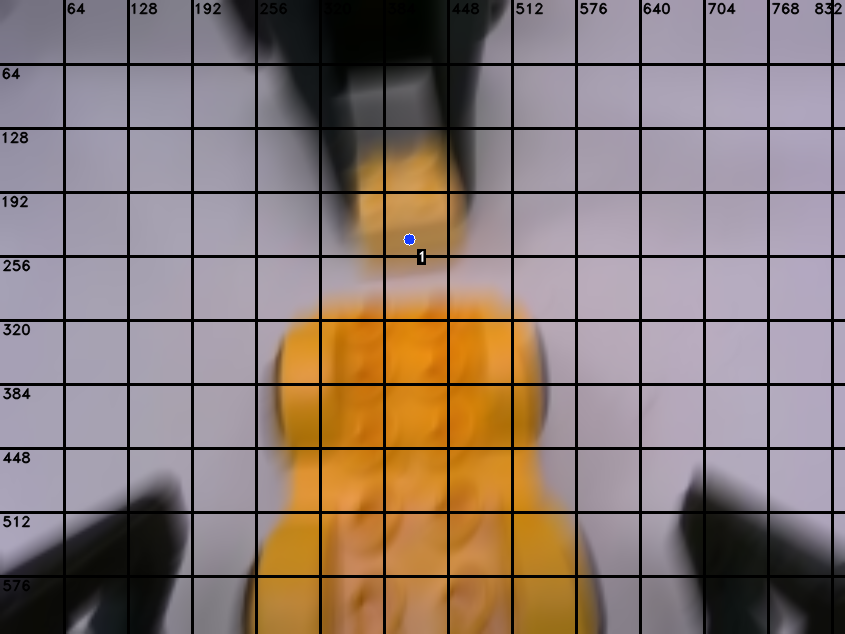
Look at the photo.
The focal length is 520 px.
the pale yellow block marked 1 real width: 0.032 meters
